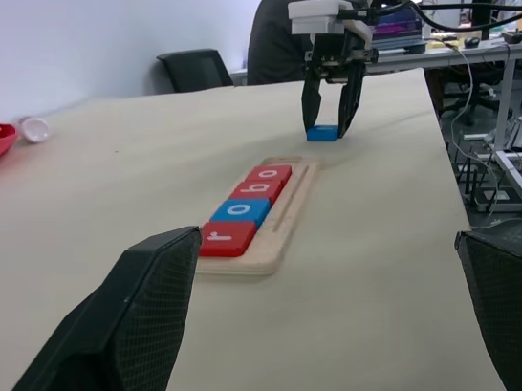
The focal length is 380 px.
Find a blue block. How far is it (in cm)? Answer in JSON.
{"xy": [319, 132], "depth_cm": 36.5}
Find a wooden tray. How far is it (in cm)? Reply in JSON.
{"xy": [262, 256], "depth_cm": 18.7}
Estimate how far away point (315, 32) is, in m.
0.34
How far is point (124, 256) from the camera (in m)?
0.07
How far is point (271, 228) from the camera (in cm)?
21.1
